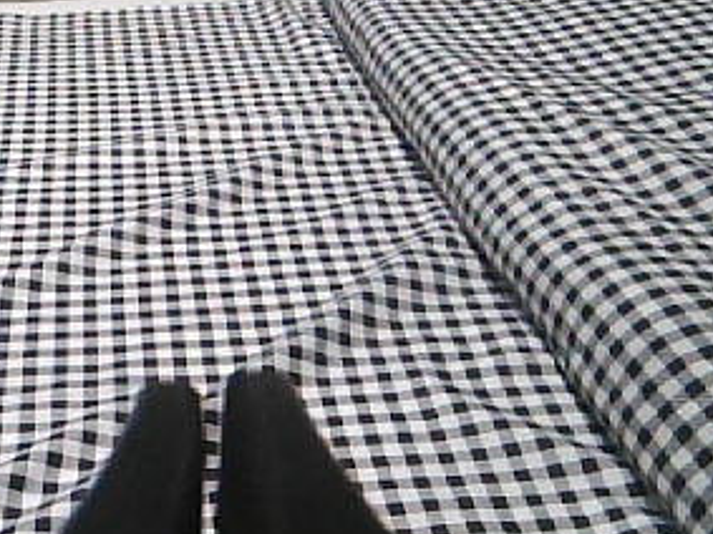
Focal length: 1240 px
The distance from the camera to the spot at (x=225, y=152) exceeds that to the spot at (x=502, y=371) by 260 mm.
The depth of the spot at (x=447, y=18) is 1249 mm.
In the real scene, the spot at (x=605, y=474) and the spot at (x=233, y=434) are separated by 712 mm, point to point.
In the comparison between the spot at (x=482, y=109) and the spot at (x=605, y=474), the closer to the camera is the spot at (x=605, y=474).
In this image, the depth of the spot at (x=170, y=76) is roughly 1282 mm.
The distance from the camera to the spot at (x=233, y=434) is 102 mm.
